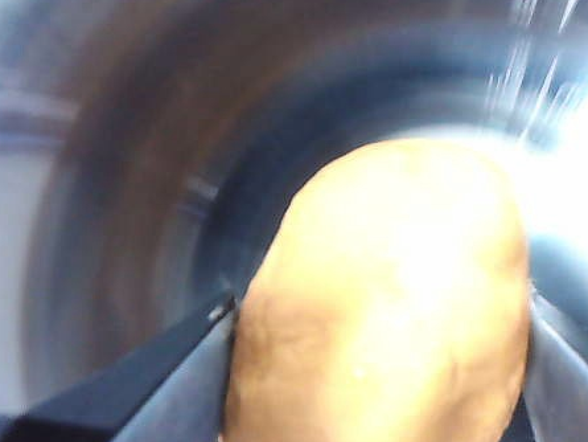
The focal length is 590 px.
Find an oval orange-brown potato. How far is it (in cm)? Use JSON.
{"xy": [383, 332], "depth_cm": 9.2}
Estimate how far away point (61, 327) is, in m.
0.162
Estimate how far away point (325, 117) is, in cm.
21.3
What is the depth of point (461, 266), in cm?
10.0
